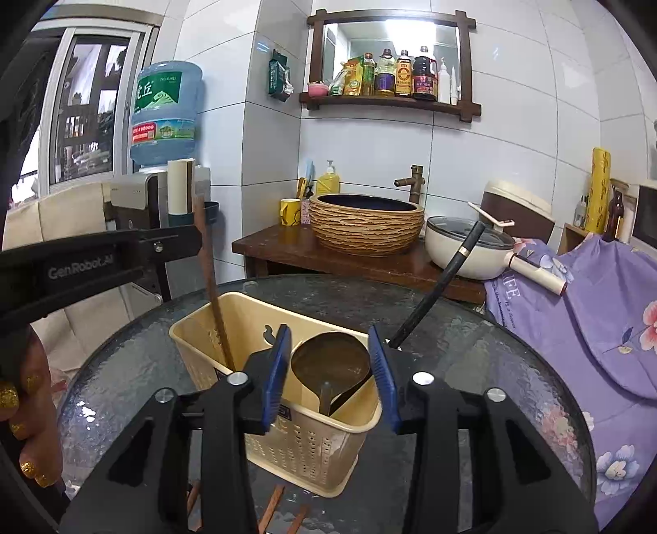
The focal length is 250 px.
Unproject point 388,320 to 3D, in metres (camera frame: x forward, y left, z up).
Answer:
(0.448, -0.110, -0.101)

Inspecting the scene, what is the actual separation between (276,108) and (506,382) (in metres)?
1.082

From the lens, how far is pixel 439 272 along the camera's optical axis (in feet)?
2.165

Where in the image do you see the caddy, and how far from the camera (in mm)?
(316, 447), 117 mm

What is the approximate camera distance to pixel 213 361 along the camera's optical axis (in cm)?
12.8

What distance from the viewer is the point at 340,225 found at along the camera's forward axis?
692 mm

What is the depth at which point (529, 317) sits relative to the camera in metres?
0.480

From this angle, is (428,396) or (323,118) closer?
(428,396)

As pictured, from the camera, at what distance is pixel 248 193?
2.774ft

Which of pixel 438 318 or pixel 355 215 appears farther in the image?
pixel 355 215

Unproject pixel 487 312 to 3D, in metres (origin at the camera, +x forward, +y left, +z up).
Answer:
(0.551, -0.410, -0.123)

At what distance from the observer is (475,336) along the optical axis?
39.8cm

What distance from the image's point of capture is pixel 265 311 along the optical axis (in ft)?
0.624

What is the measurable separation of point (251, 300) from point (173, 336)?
0.070 meters

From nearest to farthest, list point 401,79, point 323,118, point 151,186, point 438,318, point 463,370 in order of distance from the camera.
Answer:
point 463,370, point 438,318, point 151,186, point 401,79, point 323,118

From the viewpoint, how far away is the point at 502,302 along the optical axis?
54.6 centimetres

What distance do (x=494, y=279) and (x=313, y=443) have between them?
67.6cm

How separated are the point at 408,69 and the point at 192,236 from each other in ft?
3.383

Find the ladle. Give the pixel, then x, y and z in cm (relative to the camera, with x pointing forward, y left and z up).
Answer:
(332,365), at (12.4, -0.2, -5.2)
